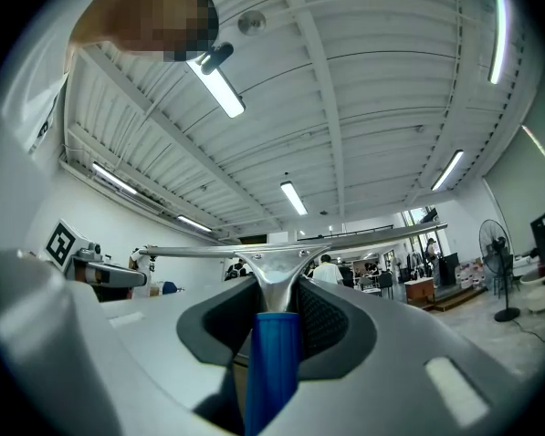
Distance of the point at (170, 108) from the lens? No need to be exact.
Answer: Roughly 124 cm from the viewpoint.
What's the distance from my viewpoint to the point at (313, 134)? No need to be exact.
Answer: About 164 cm from the camera.
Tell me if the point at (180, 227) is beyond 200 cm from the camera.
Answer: Yep.
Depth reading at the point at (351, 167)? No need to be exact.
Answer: 212 cm, roughly.
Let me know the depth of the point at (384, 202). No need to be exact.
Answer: The depth is 313 cm.
